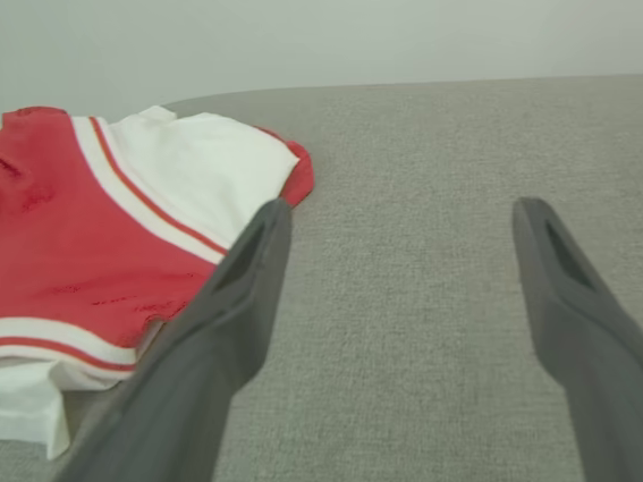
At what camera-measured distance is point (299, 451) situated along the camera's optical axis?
0.217 metres

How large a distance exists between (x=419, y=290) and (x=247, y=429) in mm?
96

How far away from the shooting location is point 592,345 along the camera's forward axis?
0.075 m

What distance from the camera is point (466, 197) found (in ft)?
1.008

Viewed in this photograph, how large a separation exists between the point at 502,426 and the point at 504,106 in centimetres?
27.5

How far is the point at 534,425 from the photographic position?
7.95 inches

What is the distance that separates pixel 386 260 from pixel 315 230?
5.0 cm

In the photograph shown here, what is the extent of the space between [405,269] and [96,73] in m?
0.601

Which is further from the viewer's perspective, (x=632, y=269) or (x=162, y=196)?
(x=162, y=196)

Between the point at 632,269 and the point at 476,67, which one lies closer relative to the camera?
the point at 632,269

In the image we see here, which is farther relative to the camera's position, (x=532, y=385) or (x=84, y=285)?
(x=84, y=285)

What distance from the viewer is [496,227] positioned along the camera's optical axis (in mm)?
282

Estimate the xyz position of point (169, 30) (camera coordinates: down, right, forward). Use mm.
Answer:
(-256, -183, 673)

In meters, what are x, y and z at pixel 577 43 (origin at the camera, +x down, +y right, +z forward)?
(-0.228, 0.295, 0.588)

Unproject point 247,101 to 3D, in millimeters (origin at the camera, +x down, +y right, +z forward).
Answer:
(-133, -69, 527)

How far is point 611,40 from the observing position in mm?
579

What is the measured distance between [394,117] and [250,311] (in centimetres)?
35.3

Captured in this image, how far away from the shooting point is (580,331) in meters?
0.078

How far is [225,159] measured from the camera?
0.330 metres

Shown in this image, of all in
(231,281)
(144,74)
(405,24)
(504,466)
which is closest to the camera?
(231,281)

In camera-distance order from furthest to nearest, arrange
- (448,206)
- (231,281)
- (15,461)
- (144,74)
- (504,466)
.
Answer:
1. (144,74)
2. (448,206)
3. (15,461)
4. (504,466)
5. (231,281)

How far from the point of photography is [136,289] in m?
0.263

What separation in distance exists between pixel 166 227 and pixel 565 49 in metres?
0.518
